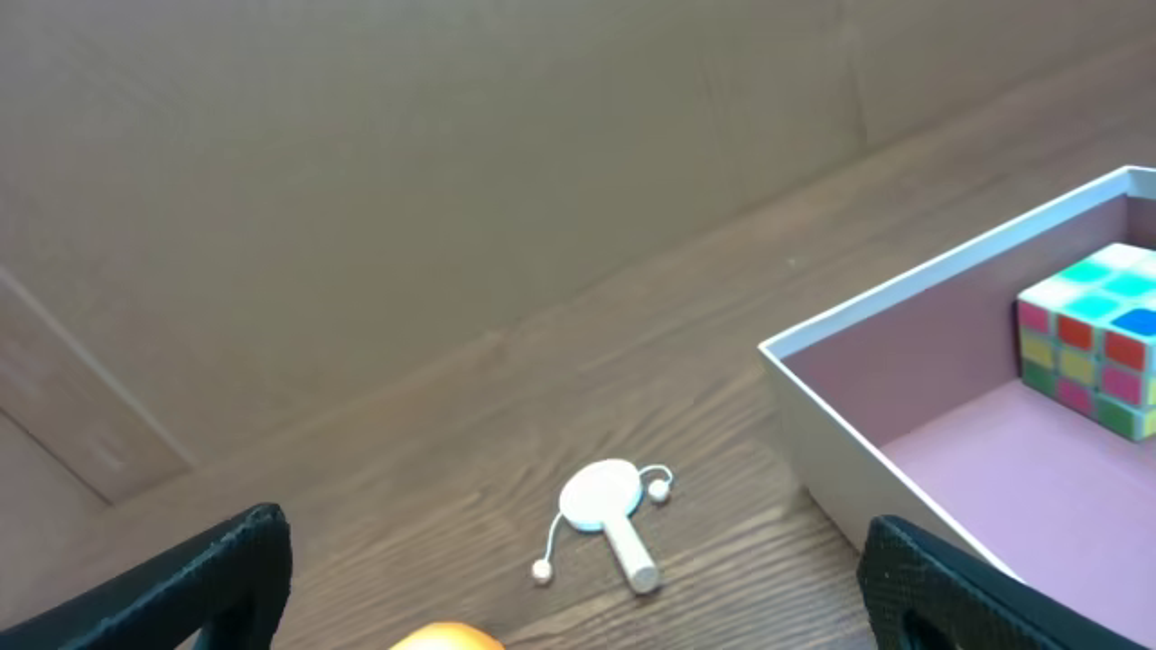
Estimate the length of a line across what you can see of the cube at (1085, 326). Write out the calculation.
Real span ≈ 7.2 cm
Edges: (1085, 259), (1085, 414)
Span in the image = 414 - 259 = 155 px
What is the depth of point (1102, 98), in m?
0.516
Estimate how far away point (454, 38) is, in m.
0.501
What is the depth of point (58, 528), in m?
0.588
